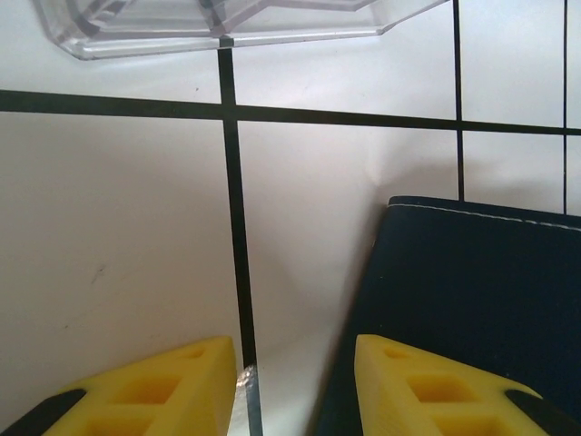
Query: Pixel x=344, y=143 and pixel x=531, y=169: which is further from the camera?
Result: pixel x=531, y=169
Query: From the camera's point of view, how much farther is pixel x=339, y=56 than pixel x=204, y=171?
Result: about 21 millimeters
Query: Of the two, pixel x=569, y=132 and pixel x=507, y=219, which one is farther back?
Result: pixel x=569, y=132
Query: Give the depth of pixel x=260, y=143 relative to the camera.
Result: about 97 millimeters
